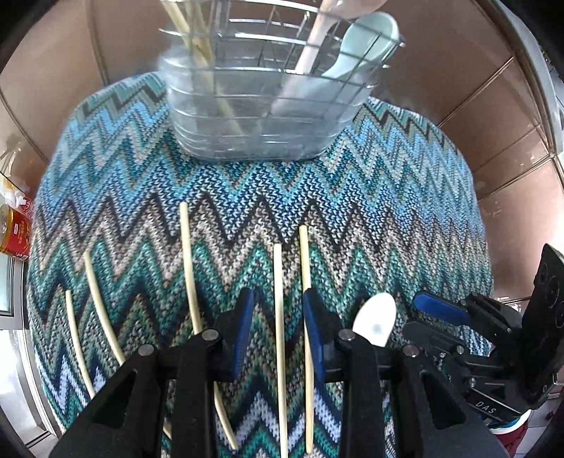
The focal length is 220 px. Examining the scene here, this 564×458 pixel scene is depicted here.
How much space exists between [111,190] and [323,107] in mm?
173

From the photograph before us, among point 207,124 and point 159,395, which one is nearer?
point 159,395

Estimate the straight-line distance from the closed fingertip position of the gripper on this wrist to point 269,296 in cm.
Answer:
1.9

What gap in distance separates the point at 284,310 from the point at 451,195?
27.6 cm

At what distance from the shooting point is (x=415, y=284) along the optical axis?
0.593 feet

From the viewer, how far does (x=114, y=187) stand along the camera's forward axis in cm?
13.7

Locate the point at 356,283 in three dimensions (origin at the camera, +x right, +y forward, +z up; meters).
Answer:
(0.063, 0.166, -0.037)

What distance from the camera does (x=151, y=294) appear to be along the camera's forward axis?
12.8cm

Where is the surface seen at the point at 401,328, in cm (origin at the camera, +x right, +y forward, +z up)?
(11.3, 16.5, -8.5)

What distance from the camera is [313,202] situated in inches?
6.90

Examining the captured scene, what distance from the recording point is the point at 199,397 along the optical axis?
0.157 feet

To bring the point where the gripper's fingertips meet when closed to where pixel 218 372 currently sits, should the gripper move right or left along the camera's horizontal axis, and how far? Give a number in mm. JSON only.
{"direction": "left", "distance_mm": 22}

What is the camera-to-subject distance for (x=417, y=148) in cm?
23.1

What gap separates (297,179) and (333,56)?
107 mm

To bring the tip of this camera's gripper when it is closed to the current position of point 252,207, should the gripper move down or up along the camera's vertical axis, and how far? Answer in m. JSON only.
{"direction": "up", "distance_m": 0.057}

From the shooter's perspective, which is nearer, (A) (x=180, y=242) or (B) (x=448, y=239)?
(A) (x=180, y=242)

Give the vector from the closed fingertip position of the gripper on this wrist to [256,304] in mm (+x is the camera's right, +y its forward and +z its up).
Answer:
(-15, 13, -11)

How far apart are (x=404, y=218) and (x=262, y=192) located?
5.78 inches

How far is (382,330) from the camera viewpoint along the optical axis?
0.488 feet

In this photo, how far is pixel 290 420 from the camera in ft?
0.40

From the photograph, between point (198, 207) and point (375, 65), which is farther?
point (198, 207)

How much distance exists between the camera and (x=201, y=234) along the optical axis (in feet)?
0.48

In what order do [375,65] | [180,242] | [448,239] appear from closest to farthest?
1. [375,65]
2. [180,242]
3. [448,239]

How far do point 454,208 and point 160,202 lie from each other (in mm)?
343

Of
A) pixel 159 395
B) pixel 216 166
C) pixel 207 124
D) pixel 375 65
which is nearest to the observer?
pixel 159 395

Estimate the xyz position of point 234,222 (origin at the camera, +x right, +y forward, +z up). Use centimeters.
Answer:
(-3.2, 15.6, 1.1)
